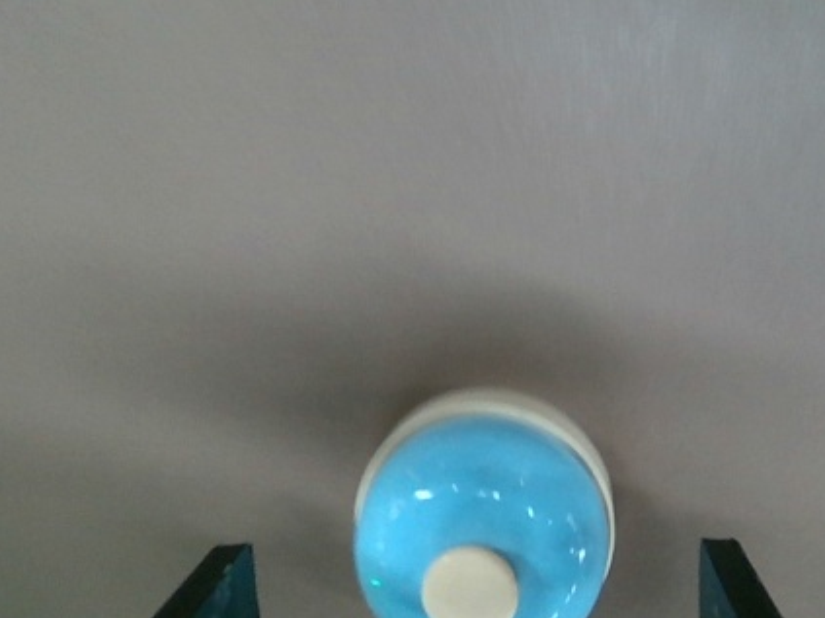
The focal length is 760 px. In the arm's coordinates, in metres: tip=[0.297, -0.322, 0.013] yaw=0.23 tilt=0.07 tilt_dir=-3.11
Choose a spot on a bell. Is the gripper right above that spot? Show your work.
Bell: at (480, 531)
Where the gripper would land: (477, 556)
Offset right in the picture ≈ 0.003 m
Offset up in the picture ≈ 0.011 m
Picture right, in the arm's axes = (cos(yaw), sin(yaw)) = (cos(0.23), sin(0.23)) = (0.974, 0.228)
Picture up, in the arm's axes = (-sin(yaw), cos(yaw)) = (-0.228, 0.974)
Move = offset right × picture right + offset up × picture up = 0.003 × (0.974, 0.228) + 0.011 × (-0.228, 0.974) = (0.000, 0.011) m
Goal = tip + move = (0.297, -0.322) + (0.000, 0.011) = (0.297, -0.311) m
Distance to move = √(0.000² + 0.011²) = 0.011 m
Lined up (within 0.02 m)? 0.011 < 0.02, so yes
